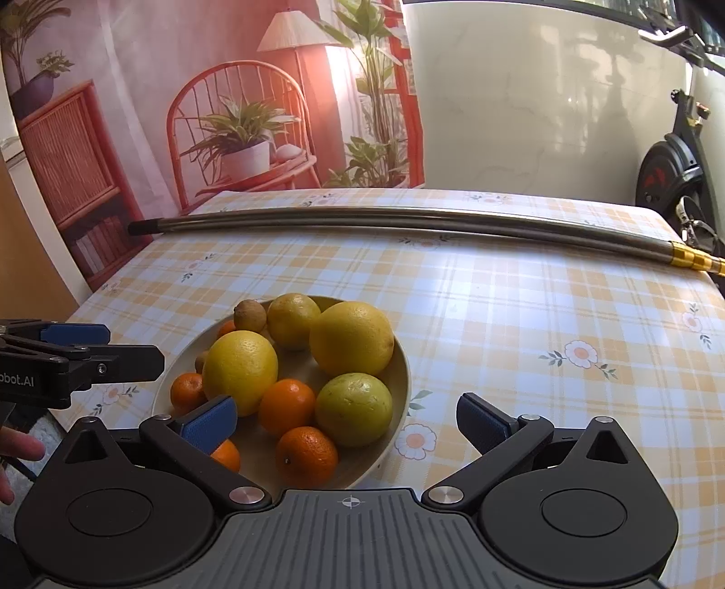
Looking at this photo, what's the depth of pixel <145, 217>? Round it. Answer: 70 cm
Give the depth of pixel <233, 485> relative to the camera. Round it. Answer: 6 cm
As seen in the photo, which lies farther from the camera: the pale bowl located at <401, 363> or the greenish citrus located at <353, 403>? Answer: The pale bowl
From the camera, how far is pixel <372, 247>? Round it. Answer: 40 cm
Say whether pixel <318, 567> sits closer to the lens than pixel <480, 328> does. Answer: Yes
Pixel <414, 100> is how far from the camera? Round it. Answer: 106 cm
